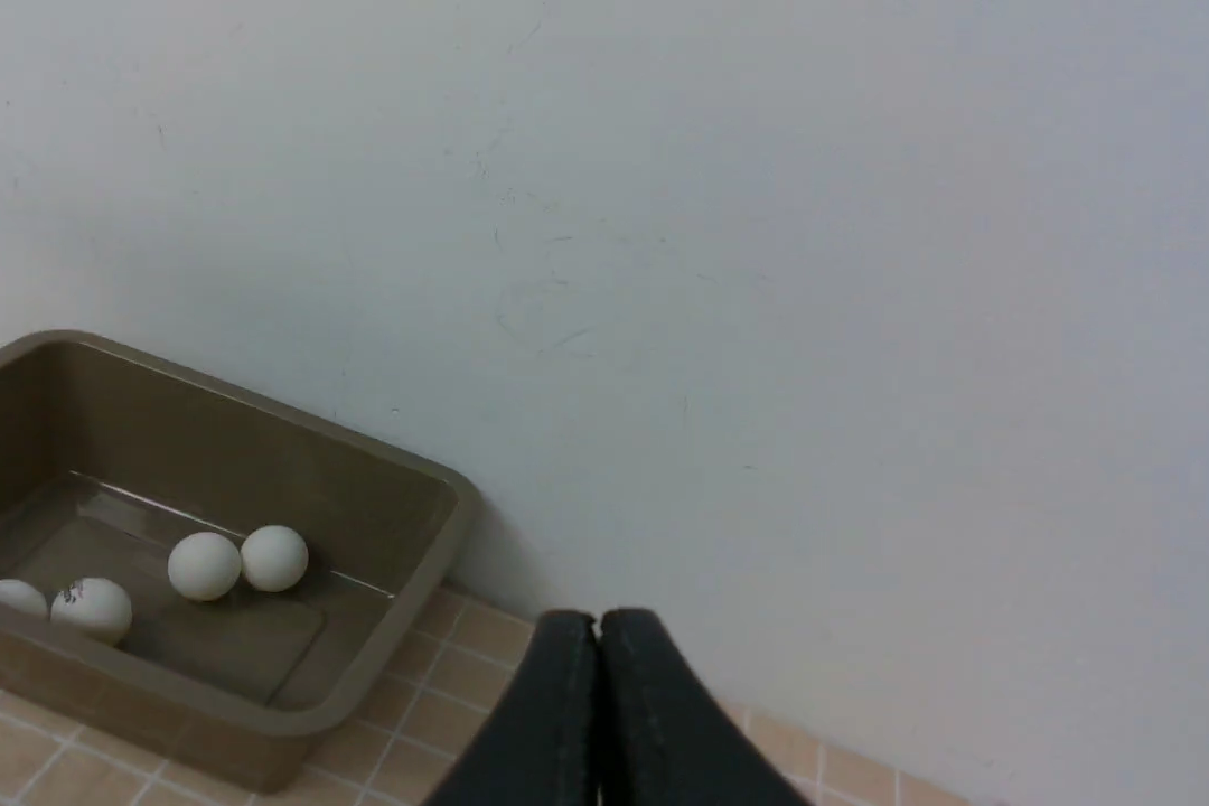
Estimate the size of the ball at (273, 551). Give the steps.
True size: about 4.0 cm
Edge pixels: (269, 525), (280, 590)
Apparent size = sqrt((280 - 269)^2 + (590 - 525)^2) = 66 px
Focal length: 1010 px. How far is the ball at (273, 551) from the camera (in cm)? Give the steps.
Depth = focal length * true size / apparent size = 1010 * 4.0 / 66 = 61.2 cm
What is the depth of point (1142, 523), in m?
0.52
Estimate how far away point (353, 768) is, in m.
0.54
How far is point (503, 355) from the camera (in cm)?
58.9
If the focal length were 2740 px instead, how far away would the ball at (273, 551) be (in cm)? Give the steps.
Depth = focal length * true size / apparent size = 2740 * 4.0 / 66 = 166.1 cm
